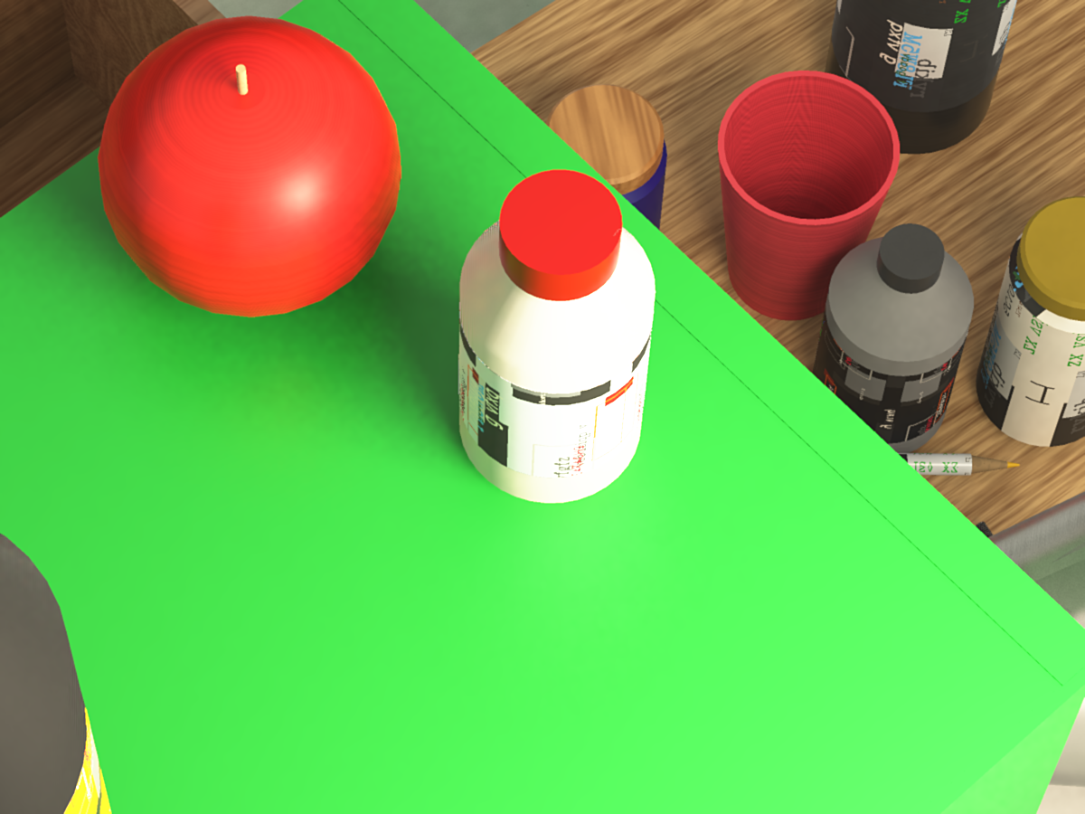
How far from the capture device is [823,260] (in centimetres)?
164.4

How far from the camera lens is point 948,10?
1.643 metres

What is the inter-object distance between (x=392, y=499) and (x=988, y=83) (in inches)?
34.78

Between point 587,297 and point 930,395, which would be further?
point 930,395

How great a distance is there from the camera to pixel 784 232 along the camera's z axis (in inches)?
63.57

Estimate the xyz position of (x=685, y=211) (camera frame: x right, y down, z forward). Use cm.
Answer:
(7.3, -10.0, 173.8)

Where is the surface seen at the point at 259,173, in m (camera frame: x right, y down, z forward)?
(-0.073, -0.060, 0.875)

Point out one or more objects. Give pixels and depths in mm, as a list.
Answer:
- bottle [554, 340]: 840 mm

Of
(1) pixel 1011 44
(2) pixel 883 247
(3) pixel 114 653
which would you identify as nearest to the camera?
(3) pixel 114 653

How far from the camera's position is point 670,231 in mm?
1733

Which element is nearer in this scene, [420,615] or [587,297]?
[587,297]

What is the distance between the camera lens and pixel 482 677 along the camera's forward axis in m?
0.885

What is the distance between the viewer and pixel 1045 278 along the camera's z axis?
5.128 feet

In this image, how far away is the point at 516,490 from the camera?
0.907 metres

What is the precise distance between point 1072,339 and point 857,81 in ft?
0.707

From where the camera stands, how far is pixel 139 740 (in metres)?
0.875

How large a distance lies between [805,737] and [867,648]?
0.101 ft
